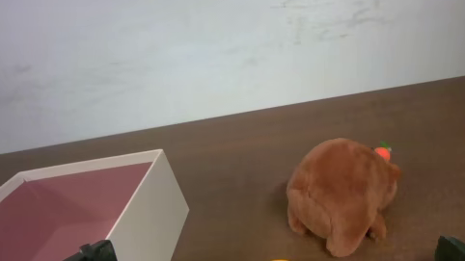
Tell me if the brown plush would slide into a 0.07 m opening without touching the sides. no
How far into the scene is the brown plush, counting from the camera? Maybe 0.276 m.
